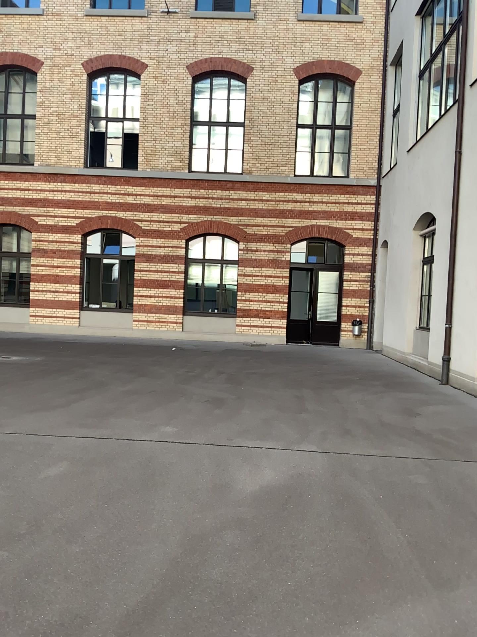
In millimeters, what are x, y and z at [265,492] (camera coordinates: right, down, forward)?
(184, 1232, 3715)

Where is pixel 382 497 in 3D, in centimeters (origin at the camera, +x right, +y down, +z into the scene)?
(101, 127, 373)

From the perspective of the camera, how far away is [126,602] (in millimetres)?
2395

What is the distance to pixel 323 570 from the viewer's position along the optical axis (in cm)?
273

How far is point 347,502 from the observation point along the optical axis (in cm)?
361

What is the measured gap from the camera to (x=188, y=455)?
4426 mm

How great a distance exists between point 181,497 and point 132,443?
1.23m

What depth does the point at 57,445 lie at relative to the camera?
14.7 ft

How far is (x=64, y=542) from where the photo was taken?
2.89 m

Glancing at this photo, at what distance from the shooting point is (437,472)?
4.32m

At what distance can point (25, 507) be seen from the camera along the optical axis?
330cm

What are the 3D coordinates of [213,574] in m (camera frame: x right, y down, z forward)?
(-0.13, 1.29, 2.64)

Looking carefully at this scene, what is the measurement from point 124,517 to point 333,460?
1.97m

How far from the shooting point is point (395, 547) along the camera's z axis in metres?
3.00
